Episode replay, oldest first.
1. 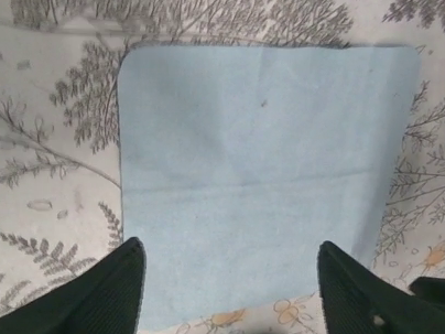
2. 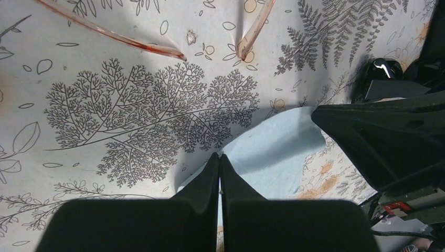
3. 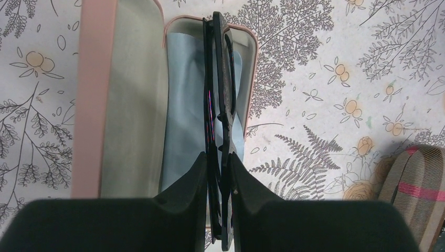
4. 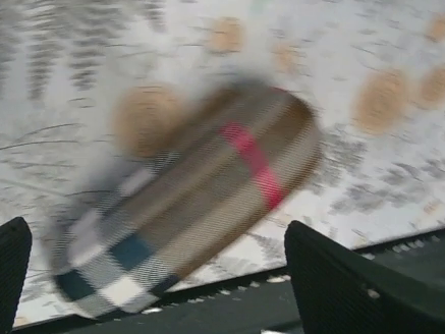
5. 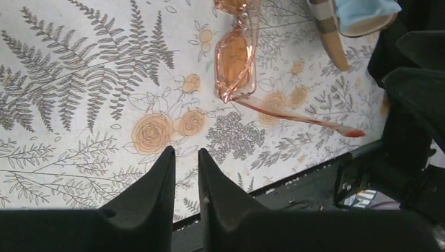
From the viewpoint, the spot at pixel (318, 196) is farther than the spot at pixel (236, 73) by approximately 186 mm.
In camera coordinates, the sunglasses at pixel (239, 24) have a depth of 288 mm.
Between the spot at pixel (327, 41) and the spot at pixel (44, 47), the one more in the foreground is the spot at pixel (44, 47).
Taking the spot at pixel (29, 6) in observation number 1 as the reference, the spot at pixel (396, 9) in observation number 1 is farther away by 48 mm.
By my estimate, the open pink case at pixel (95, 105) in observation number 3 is 93 mm from the camera.
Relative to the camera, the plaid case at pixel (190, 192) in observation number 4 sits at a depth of 204 mm.
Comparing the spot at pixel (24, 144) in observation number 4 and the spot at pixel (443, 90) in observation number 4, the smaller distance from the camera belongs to the spot at pixel (24, 144) in observation number 4.
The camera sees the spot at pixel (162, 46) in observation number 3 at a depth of 157 mm.
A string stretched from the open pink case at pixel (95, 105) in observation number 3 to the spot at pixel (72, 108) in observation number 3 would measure 93 mm.
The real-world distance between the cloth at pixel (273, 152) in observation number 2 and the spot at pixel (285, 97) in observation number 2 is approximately 50 mm.
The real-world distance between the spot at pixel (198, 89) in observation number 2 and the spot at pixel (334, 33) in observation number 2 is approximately 117 mm.
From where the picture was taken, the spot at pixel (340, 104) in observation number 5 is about 440 mm away.
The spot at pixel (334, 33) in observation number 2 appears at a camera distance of 173 mm.
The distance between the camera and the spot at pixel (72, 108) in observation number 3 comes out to 165 mm.
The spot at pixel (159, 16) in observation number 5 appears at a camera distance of 238 mm.
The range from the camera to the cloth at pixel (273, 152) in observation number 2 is 200 mm.
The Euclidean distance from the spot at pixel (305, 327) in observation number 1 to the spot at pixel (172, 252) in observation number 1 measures 107 mm.
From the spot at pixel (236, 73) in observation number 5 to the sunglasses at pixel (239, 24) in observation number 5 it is 47 mm.
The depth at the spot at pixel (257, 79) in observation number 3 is 187 mm.
